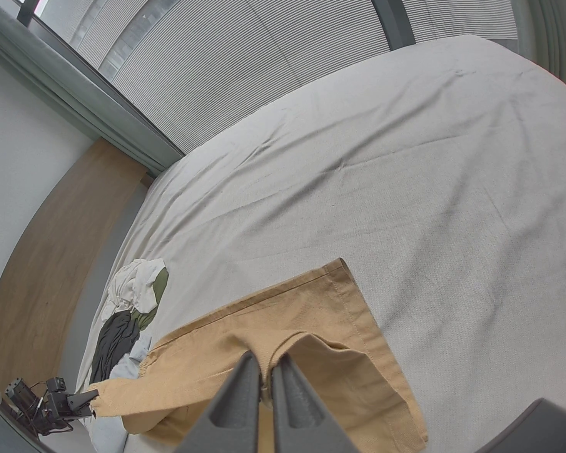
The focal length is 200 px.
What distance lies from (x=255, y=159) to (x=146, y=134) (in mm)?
888

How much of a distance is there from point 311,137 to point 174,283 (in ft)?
1.622

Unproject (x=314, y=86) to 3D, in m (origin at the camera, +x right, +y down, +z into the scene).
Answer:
(0.134, -0.563, 0.721)

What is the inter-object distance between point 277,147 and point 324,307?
0.438 m

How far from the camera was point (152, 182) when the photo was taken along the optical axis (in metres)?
1.194

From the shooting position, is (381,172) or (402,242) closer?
(402,242)

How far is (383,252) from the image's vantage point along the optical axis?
0.802 ft

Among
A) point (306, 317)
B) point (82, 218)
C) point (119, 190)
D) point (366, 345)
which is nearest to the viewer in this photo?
point (366, 345)

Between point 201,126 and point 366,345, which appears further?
point 201,126

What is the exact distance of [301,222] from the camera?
0.340m

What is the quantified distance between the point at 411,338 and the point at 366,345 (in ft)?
0.165

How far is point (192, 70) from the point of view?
822mm

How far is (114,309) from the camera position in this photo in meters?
0.463

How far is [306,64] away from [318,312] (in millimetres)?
1062

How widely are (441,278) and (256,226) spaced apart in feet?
1.025

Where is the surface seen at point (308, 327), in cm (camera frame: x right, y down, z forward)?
(3.3, 12.4, 22.7)

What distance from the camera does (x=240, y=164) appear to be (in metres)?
0.594

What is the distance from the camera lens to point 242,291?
0.318 meters

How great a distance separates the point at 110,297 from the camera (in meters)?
0.485

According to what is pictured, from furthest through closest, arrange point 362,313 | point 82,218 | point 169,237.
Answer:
point 82,218 → point 169,237 → point 362,313

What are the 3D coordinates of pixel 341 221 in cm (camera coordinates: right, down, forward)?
(8.9, -0.8, 30.2)

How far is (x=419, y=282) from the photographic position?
201mm

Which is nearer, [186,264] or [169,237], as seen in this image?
[186,264]
